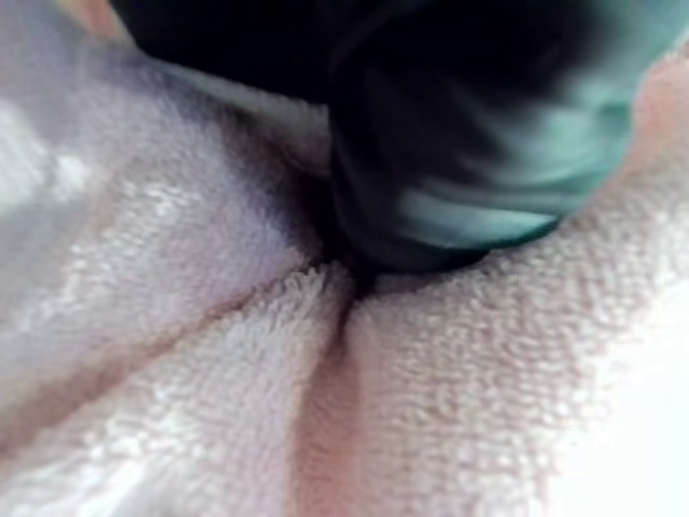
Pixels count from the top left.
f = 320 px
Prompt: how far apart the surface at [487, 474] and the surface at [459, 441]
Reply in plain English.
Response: The Euclidean distance from the surface at [487, 474] to the surface at [459, 441] measures 0.7 cm.

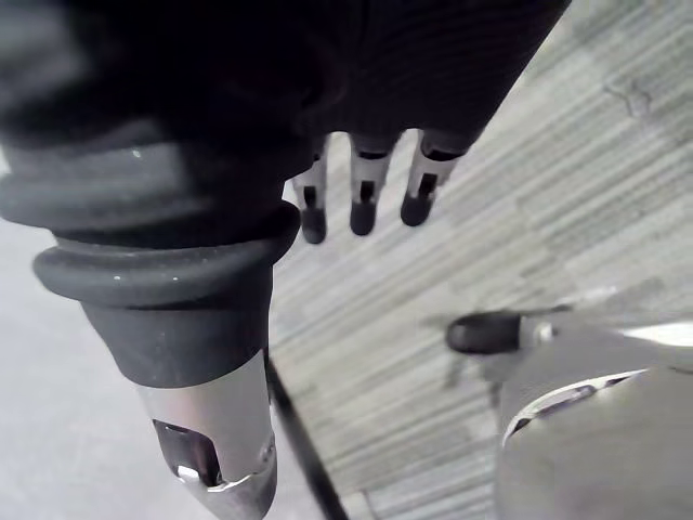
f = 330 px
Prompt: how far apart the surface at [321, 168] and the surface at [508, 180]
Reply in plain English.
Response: The Euclidean distance from the surface at [321, 168] to the surface at [508, 180] measures 45.8 cm.

